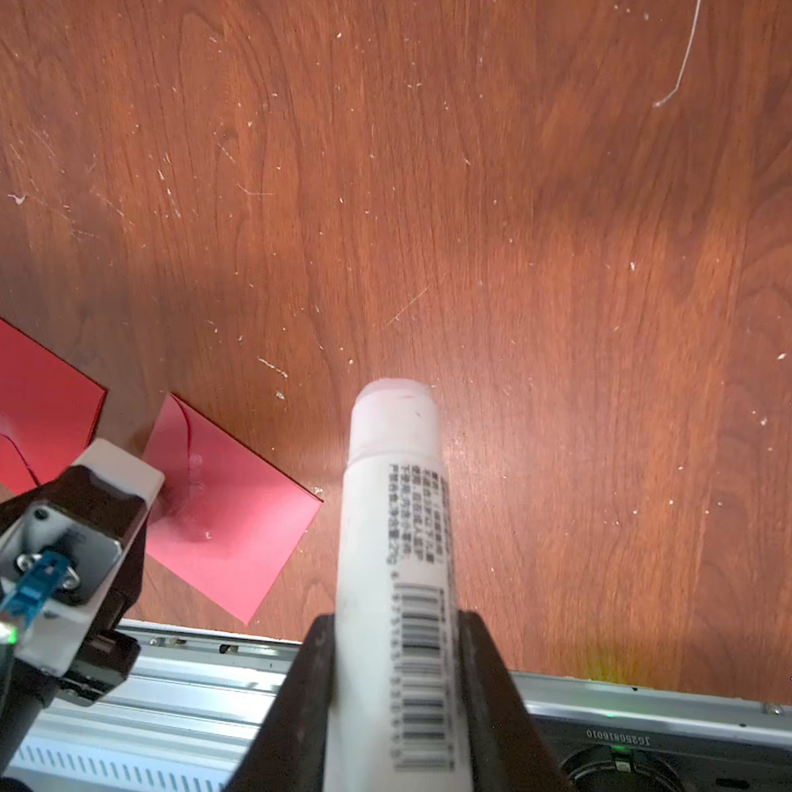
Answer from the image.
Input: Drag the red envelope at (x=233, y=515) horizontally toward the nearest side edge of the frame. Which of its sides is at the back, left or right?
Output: Right
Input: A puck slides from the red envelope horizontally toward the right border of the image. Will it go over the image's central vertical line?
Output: Yes
